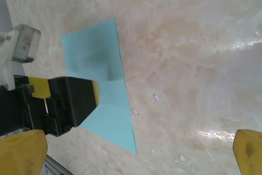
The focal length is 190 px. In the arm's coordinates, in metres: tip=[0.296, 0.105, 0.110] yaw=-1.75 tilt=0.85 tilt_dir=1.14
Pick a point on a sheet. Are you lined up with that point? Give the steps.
Sheet: pixel (105, 94)
Spot straight below the gripper: (229, 88)
Offset right in the image ≈ -0.190 m
Offset up in the image ≈ -0.064 m
Image right, in the arm's axes = (cos(yaw), sin(yaw)) = (cos(-1.75), sin(-1.75)) = (-0.178, -0.984)
Image up, in the arm's axes = (-sin(yaw), cos(yaw)) = (0.984, -0.178)
Move = offset right · image right + offset up · image up = -0.190 · (-0.178, -0.984) + (-0.064) · (0.984, -0.178) = (-0.029, 0.198) m
Goal = tip + move = (0.296, 0.105) + (-0.029, 0.198) = (0.267, 0.303) m
Distance to move = √((-0.029)² + 0.198²) = 0.200 m
Lined up (within 0.02 m)? 0.200 ≥ 0.02, so no
